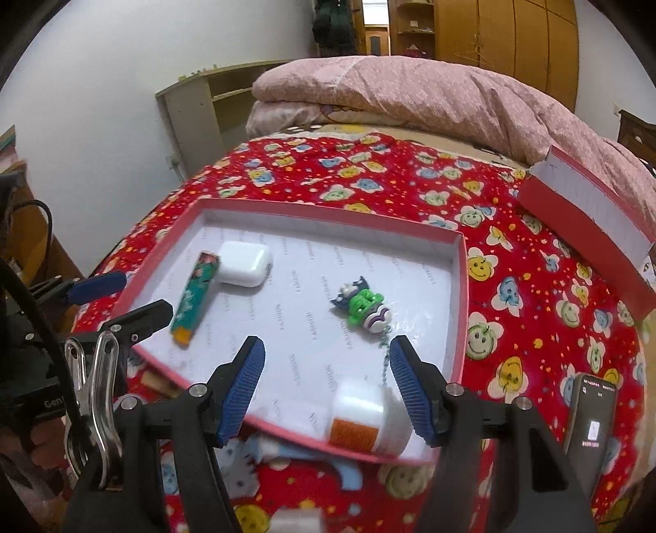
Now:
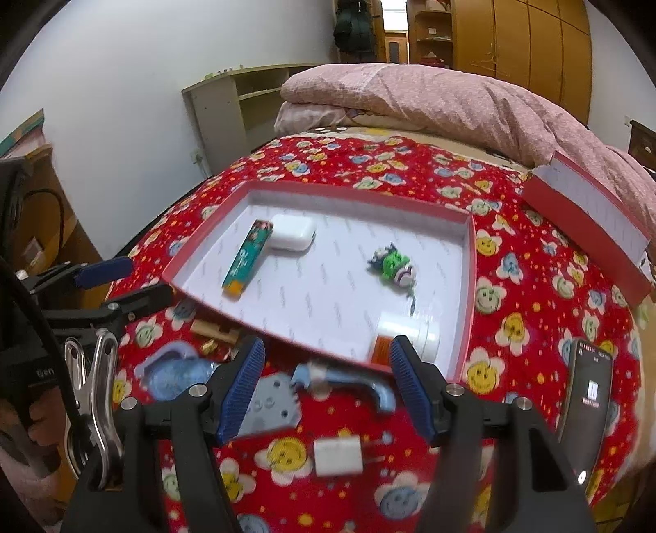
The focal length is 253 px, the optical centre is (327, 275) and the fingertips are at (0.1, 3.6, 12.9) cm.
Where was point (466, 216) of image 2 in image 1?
[455, 235]
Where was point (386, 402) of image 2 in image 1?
[350, 482]
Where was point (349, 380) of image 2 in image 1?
[307, 457]
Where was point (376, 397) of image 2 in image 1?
[339, 474]
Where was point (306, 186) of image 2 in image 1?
[263, 202]
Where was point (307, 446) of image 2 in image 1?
[269, 514]
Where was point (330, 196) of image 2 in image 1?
[290, 215]
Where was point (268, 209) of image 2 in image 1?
[223, 232]
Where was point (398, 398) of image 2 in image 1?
[365, 474]
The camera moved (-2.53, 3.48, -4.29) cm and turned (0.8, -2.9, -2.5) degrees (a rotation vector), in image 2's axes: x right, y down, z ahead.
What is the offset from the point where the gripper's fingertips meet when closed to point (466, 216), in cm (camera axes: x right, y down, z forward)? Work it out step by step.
Match in image 1: (455, 235)
Lens distortion: too large to triangulate
Estimated depth ≈ 22.3 cm
Right of the camera ≈ 14.1 cm
Down from the camera ≈ -5.9 cm
From the fingertips = (right, down, depth) - fingertips = (14.1, -5.9, 22.3) - (0.1, 3.6, 12.9) = (14.0, -9.5, 9.4) cm
Between the fingers? no
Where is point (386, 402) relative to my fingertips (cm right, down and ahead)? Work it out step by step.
Match in image 1: (350, 482)
Lens distortion: too large to triangulate
Estimated depth ≈ 14.6 cm
Right of the camera ≈ 3.8 cm
Down from the camera ≈ 8.2 cm
From the fingertips = (right, down, depth) - fingertips = (3.8, 8.2, 14.6) - (0.1, 3.6, 12.9) = (3.7, 4.6, 1.7) cm
Between the fingers? no
